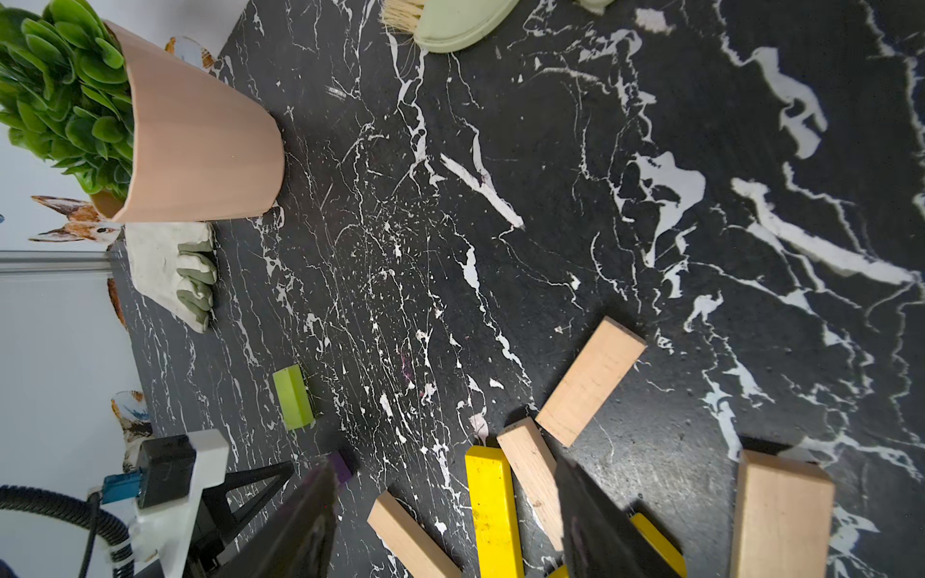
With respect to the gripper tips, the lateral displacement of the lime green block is 0.17 m left.
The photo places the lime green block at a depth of 0.34 m.
